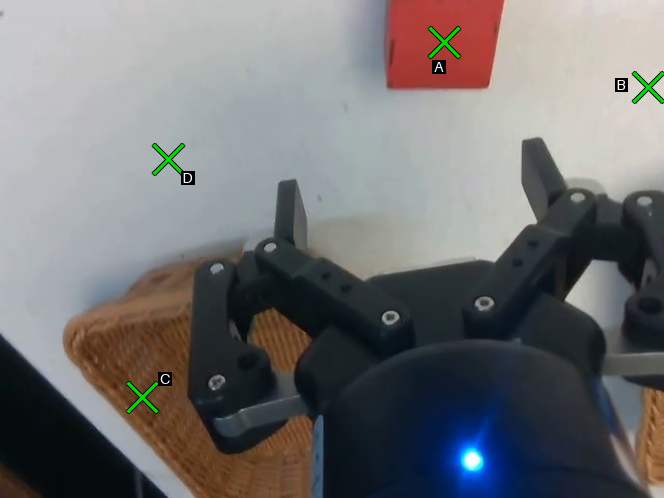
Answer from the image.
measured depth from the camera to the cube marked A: 286 millimetres
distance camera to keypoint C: 486 millimetres
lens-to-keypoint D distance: 396 millimetres
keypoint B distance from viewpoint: 356 millimetres
